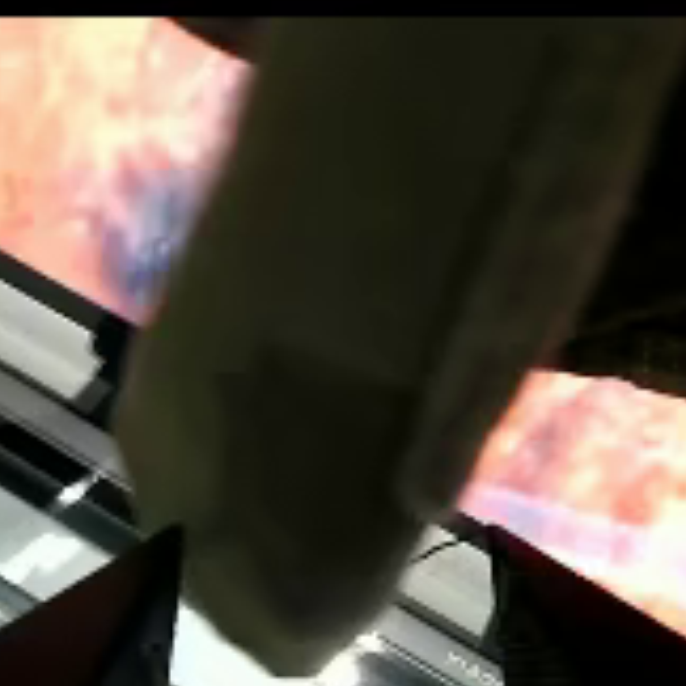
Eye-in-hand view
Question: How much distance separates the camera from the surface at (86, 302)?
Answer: Roughly 0.271 meters from the viewpoint.

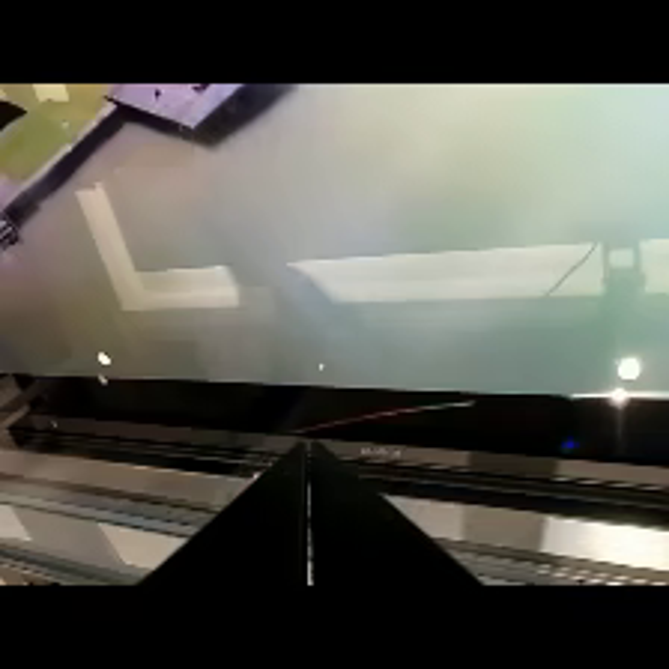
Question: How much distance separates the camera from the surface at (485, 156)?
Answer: Roughly 0.245 meters from the viewpoint.

